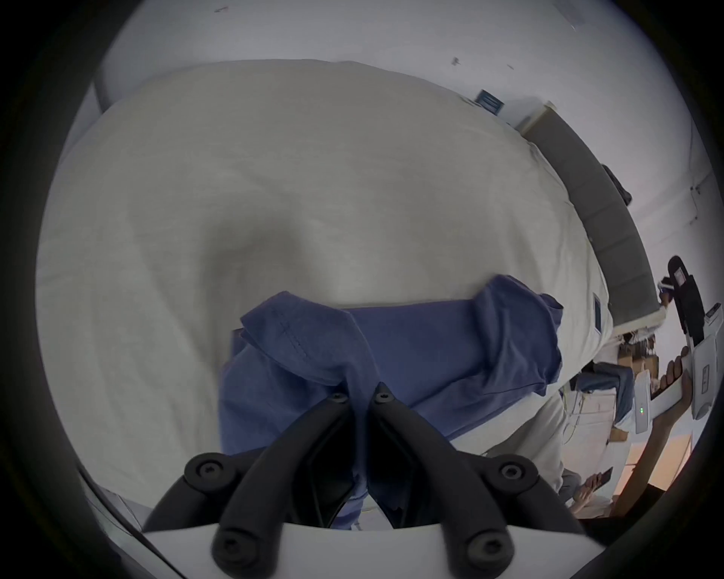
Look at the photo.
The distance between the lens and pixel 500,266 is 0.322 meters.
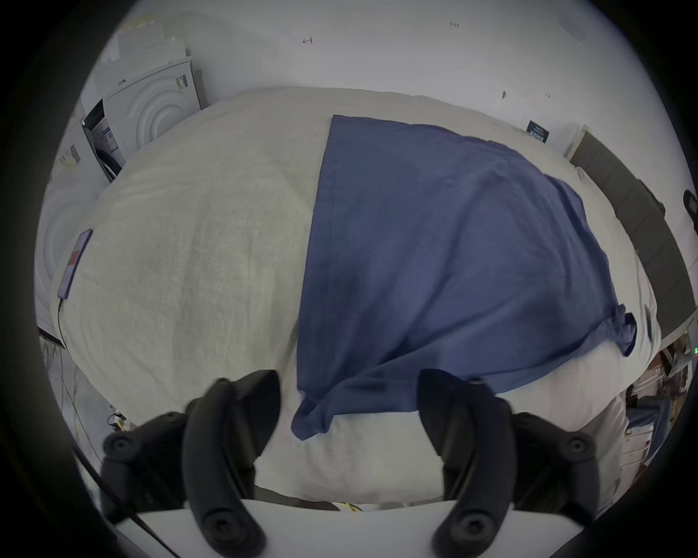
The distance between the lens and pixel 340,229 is 0.199 meters.
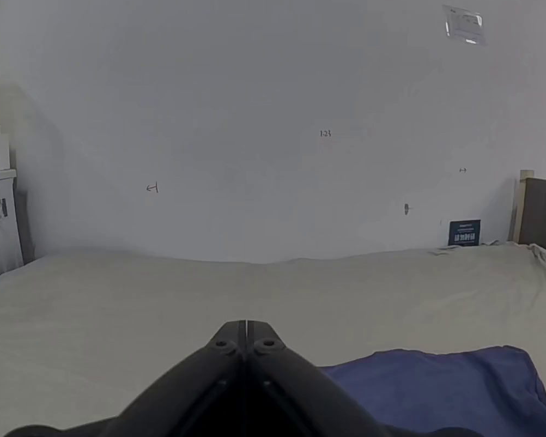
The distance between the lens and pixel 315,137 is 1.093 meters.
